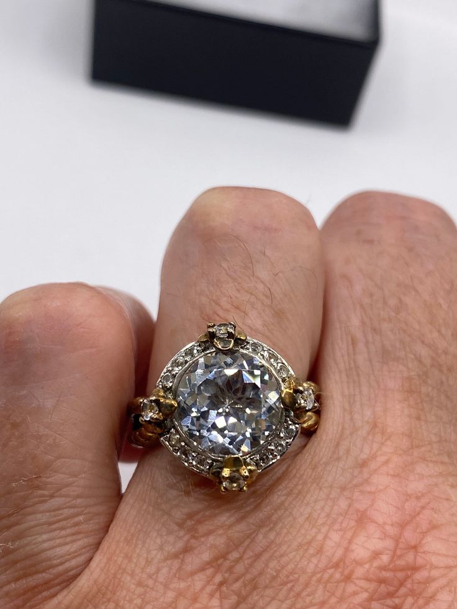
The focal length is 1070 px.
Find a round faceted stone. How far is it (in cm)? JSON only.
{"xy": [228, 403], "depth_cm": 12.4}
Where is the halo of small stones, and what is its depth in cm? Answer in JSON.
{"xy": [190, 447], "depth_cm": 12.3}
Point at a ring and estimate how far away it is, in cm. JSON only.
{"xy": [226, 408], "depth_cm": 12.3}
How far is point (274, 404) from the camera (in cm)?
12.4
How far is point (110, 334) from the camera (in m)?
0.130
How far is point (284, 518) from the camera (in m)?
0.125
